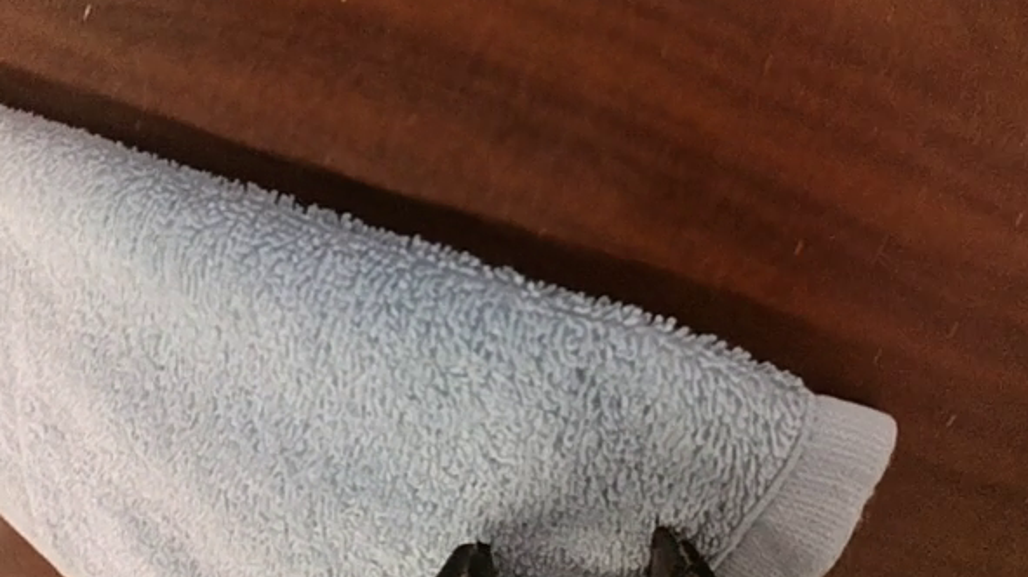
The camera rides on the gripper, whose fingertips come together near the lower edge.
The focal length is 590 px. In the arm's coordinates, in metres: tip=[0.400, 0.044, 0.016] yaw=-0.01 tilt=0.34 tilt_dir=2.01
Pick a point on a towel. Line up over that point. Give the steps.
Towel: pixel (272, 402)
Spot straight below the gripper: (574, 571)
Gap right in the picture ~ -0.053 m
Gap up in the picture ~ 0.029 m
Picture right, in the arm's axes = (cos(yaw), sin(yaw)) = (cos(-0.01), sin(-0.01)) = (1.000, -0.010)
Picture up, in the arm's axes = (-sin(yaw), cos(yaw)) = (0.010, 1.000)
Move = gap right * picture right + gap up * picture up = -0.053 * (1.000, -0.010) + 0.029 * (0.010, 1.000) = (-0.053, 0.030) m
New position = tip + move = (0.400, 0.044) + (-0.053, 0.030) = (0.347, 0.074) m
Distance to move = sqrt((-0.053)**2 + 0.030**2) = 0.061 m
Lined up before moving (within 0.02 m)? 0.061 >= 0.02, so no
